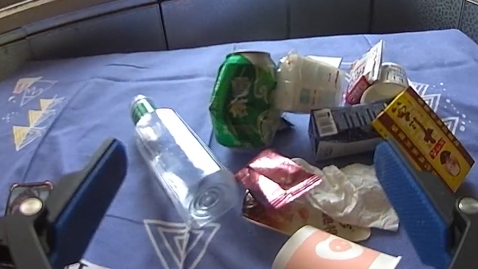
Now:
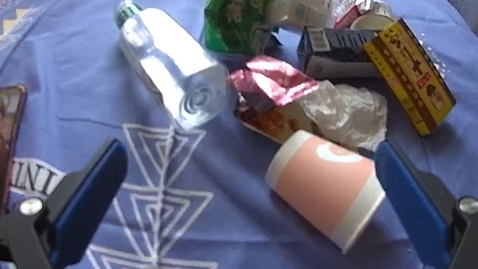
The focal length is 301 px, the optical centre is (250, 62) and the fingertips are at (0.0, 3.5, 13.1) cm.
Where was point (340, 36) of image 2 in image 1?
[347, 116]
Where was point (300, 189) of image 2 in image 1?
out of view
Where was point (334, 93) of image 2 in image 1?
[342, 180]
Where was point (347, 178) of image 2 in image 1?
out of view
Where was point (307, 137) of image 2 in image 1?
[309, 234]
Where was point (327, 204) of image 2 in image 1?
out of view
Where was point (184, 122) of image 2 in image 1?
[197, 220]
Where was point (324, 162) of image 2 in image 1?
[323, 260]
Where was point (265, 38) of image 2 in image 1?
[273, 125]
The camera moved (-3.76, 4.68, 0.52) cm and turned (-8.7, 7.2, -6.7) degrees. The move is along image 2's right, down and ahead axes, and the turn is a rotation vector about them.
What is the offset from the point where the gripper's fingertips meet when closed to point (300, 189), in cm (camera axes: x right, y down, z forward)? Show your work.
Same point in image 1: out of view, so can't triangulate
Depth ≈ 19.4 cm
Right of the camera ≈ 3.5 cm
Down from the camera ≈ 8.8 cm
From the fingertips = (right, down, depth) - fingertips = (3.5, 8.8, 19.4) - (0.0, 3.5, 13.1) = (3.5, 5.3, 6.3) cm
Between the fingers? no
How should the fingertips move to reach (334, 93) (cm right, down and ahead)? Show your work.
Same point in image 1: (342, 180)
Lens distortion: too large to triangulate
Depth ≈ 27.6 cm
Right of the camera ≈ 7.9 cm
Down from the camera ≈ 3.0 cm
From the fingertips = (right, down, depth) - fingertips = (7.9, 3.0, 27.6) - (0.0, 3.5, 13.1) = (7.9, -0.5, 14.5) cm
Between the fingers? no
